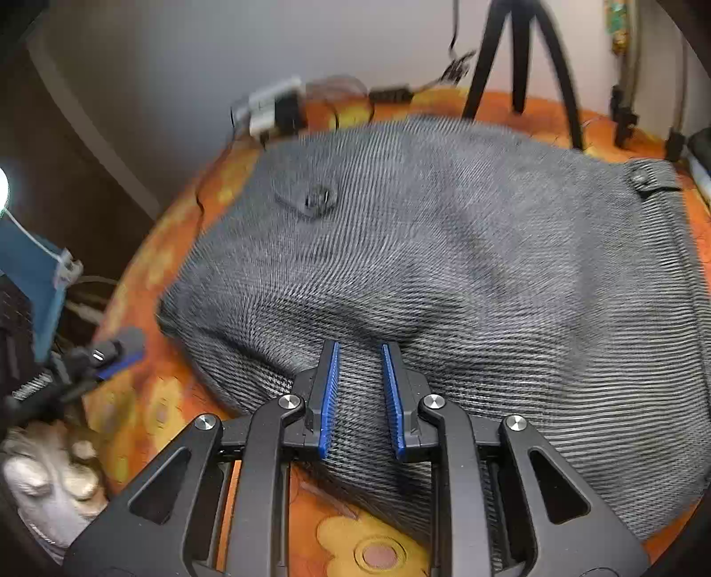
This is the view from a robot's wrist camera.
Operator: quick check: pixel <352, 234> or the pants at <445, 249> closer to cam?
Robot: The pants at <445, 249>
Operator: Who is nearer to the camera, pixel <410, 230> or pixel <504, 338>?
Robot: Pixel <504, 338>
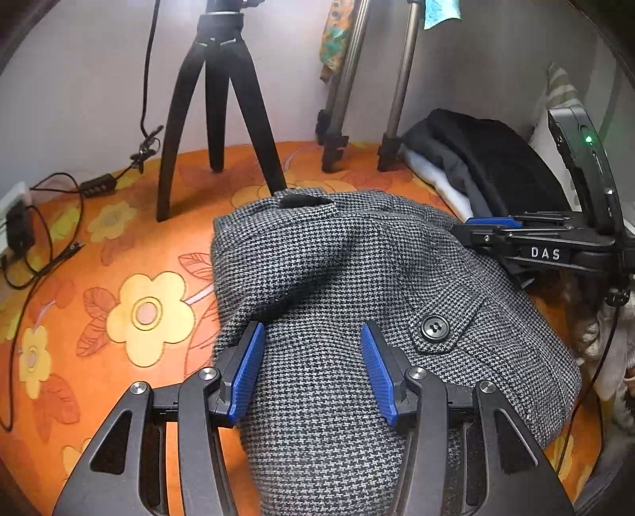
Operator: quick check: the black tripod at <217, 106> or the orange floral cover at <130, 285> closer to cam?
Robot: The orange floral cover
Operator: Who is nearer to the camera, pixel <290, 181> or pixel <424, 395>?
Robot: Pixel <424, 395>
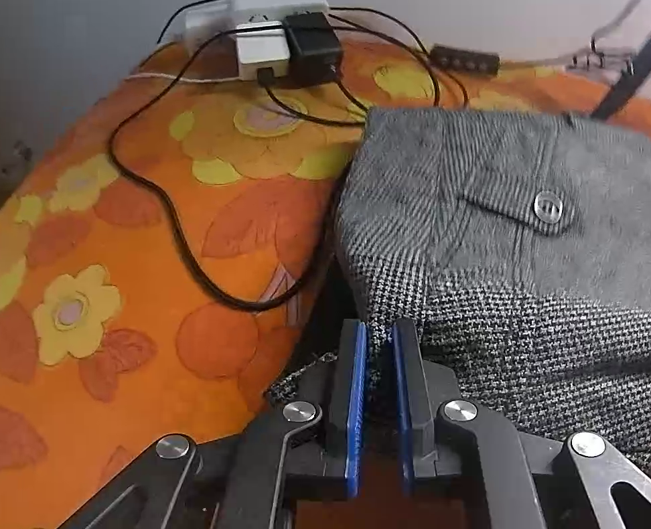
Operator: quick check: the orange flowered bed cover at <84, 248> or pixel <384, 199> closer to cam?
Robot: Pixel <384, 199>
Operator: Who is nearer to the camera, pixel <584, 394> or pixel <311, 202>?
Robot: Pixel <584, 394>
